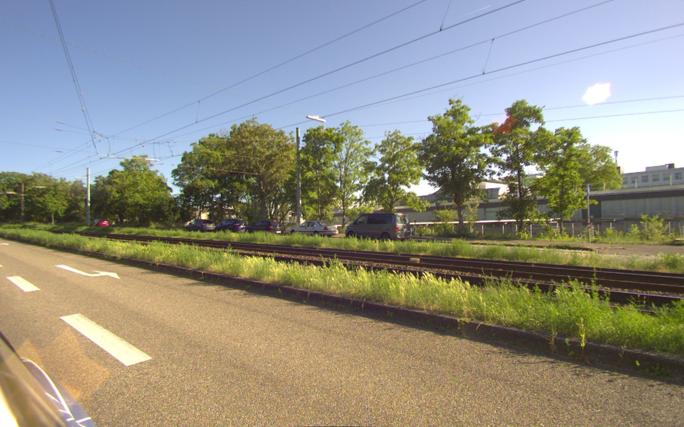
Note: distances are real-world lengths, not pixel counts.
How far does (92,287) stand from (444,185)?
24.2 meters

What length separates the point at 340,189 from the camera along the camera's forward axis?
140ft

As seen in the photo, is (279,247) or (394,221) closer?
(279,247)

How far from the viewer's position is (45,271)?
10.7m

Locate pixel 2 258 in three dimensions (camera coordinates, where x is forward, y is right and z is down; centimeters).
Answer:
(1457, -1369, 185)

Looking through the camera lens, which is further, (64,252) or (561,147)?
(561,147)

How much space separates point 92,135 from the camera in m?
22.6

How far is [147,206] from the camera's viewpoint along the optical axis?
65.6m

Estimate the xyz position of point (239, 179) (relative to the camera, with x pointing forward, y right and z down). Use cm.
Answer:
(5406, -1473, -485)

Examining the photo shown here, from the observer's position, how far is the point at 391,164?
3479 centimetres

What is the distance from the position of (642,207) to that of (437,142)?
85.3 feet

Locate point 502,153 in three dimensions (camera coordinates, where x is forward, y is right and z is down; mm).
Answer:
(27941, 13053, -4479)

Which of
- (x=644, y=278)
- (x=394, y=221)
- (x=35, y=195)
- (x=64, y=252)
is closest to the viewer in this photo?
(x=644, y=278)

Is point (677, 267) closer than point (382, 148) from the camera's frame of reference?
Yes

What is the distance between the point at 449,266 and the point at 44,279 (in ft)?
35.6

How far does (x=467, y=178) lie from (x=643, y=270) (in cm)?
1615

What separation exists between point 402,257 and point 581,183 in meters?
18.2

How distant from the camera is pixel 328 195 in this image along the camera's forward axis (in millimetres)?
39113

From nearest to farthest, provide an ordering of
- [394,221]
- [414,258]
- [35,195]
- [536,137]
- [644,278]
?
[644,278] < [414,258] < [394,221] < [536,137] < [35,195]

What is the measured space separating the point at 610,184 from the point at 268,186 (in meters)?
74.6

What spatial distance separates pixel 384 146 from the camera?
35.3 meters

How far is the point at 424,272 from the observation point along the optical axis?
9.02 metres

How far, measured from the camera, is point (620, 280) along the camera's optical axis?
25.2 ft
